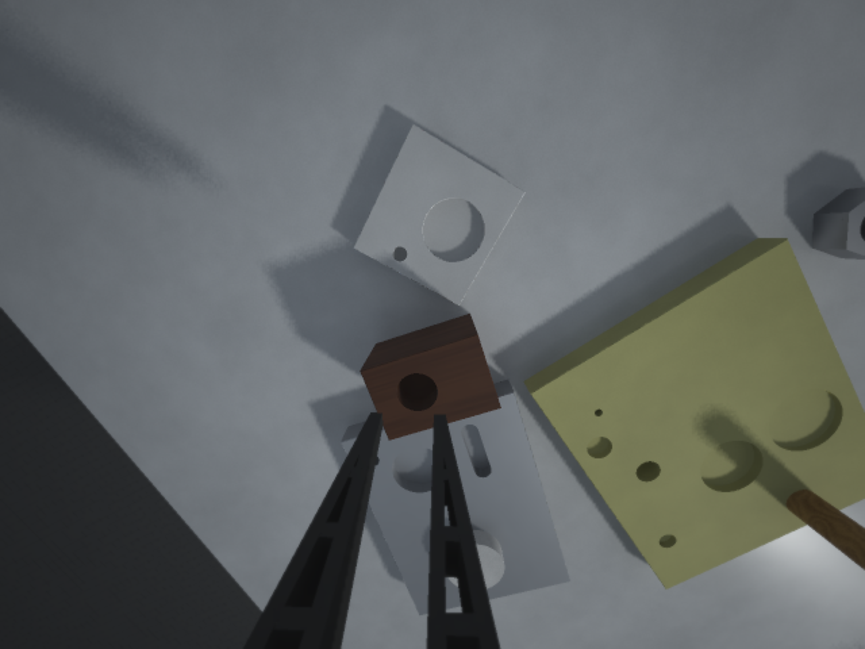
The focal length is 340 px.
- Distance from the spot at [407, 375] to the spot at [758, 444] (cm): 21.4
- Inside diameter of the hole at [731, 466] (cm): 3.6
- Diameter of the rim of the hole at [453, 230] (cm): 3.3
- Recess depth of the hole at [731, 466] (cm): 0.6
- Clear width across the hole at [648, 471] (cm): 1.5
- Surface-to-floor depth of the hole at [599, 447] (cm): 0.4
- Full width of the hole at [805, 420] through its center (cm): 4.0
